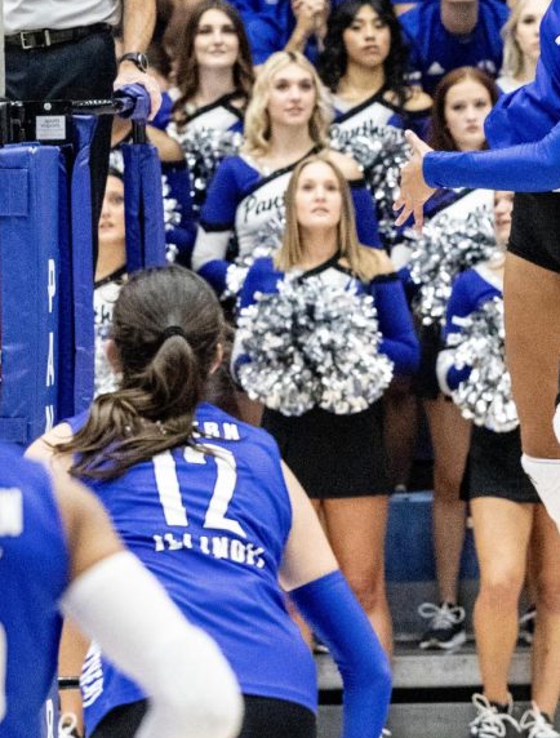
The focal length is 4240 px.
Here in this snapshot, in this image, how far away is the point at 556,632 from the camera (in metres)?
15.6

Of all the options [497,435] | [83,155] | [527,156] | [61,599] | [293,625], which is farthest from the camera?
[497,435]

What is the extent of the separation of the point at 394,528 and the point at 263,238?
4.65 ft

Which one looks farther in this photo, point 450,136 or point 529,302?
point 450,136

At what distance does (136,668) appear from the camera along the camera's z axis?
16.6 feet

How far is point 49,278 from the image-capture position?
1098cm

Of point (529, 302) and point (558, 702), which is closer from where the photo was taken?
point (529, 302)

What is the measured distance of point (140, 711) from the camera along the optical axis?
7.46 meters

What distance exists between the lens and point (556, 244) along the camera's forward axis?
33.5 ft

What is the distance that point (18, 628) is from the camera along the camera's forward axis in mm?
4929

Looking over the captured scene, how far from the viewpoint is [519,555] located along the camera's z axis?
15.3 meters

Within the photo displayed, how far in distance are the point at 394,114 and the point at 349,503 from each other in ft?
8.07

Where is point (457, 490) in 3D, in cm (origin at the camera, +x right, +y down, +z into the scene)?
(70, 48, 1666)

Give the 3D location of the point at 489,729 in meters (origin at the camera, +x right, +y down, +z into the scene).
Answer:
(0.77, 1.32, 15.54)

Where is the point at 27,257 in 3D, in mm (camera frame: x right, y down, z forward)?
(-646, -286, 10847)

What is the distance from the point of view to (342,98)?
17.8m

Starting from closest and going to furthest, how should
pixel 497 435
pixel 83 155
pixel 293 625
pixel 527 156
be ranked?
1. pixel 293 625
2. pixel 527 156
3. pixel 83 155
4. pixel 497 435

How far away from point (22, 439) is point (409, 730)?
568cm

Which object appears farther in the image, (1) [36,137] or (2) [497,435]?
(2) [497,435]

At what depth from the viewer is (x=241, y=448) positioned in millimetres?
7910

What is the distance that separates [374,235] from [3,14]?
456 centimetres

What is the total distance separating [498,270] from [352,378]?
1.01 m

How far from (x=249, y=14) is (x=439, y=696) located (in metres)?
4.54
